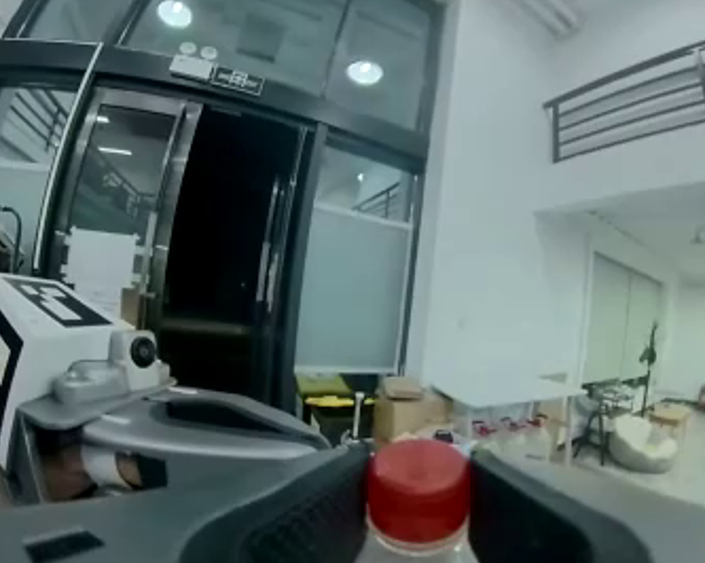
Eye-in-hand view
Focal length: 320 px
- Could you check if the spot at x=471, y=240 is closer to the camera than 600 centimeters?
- Yes.
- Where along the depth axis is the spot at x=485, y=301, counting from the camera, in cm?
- Roughly 255.7 centimeters.
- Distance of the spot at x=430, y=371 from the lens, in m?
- Roughly 2.360 meters.
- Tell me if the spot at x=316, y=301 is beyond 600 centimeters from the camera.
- No.
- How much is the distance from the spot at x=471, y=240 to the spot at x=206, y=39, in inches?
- Roughly 103.0 inches.
